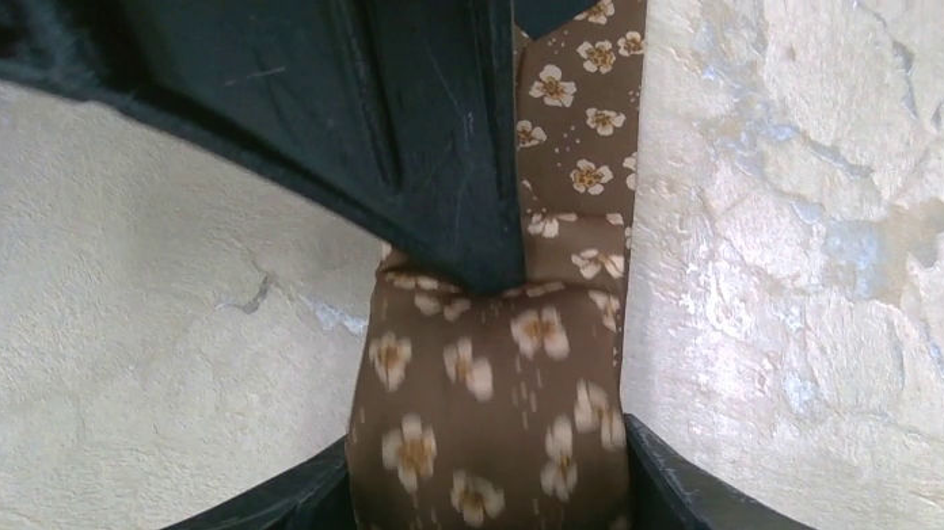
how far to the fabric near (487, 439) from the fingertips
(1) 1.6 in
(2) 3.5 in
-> 1
